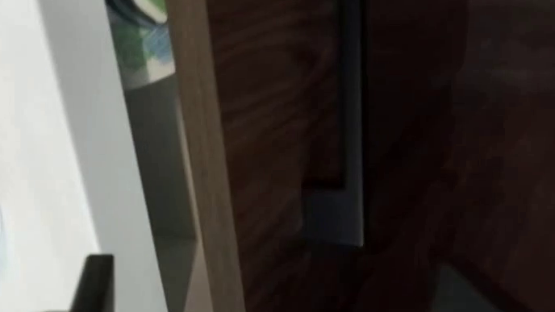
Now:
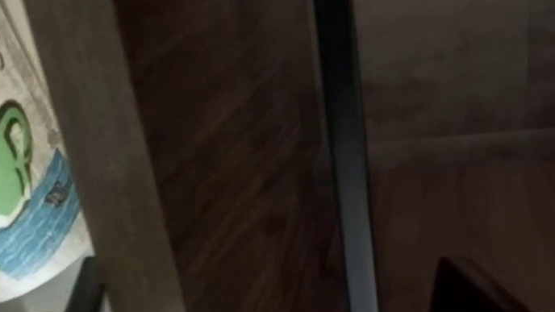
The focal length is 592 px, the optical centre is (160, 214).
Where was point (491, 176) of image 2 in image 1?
out of view
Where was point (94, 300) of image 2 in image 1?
on the gripper
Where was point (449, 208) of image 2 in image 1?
out of view
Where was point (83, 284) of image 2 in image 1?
on the gripper
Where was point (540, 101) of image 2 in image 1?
out of view
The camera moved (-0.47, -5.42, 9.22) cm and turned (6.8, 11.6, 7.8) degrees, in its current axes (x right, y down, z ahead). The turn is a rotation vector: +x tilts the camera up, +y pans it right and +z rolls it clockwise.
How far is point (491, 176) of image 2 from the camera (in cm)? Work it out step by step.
Match in image 1: out of view, so can't triangulate
Depth ≈ 73.4 cm
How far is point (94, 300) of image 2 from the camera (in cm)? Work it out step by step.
Match in image 1: it moves with the camera, so can't triangulate
Depth ≈ 13.2 cm
